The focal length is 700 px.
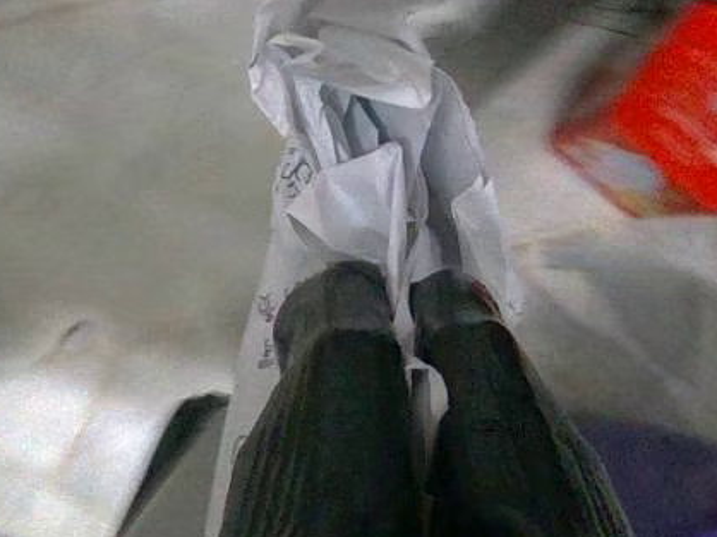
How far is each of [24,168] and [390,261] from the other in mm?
601

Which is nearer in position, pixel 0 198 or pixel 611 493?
pixel 611 493

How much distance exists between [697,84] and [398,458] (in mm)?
515

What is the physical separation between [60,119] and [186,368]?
0.248 m

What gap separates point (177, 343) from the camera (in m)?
0.627

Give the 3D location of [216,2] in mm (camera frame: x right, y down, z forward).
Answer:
(-126, -235, 609)

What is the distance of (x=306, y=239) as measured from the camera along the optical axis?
0.096 metres

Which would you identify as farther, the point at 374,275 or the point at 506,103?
the point at 506,103

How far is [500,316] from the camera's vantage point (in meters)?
0.082

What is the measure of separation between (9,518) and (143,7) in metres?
0.480

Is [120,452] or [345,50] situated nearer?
[345,50]

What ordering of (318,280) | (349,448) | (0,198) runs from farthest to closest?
(0,198) → (318,280) → (349,448)

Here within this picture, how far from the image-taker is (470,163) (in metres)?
0.106

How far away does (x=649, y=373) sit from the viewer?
0.674m

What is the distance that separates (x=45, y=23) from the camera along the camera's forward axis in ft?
1.951

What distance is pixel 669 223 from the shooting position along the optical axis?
0.668 metres

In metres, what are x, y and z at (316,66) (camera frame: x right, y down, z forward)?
(-0.006, -0.030, 0.103)

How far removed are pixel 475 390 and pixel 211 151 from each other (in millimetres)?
581

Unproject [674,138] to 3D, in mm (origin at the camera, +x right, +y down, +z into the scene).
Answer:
(225, -93, 502)

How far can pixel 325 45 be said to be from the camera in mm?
107

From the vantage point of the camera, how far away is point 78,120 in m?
0.605

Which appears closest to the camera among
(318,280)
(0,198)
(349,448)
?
(349,448)
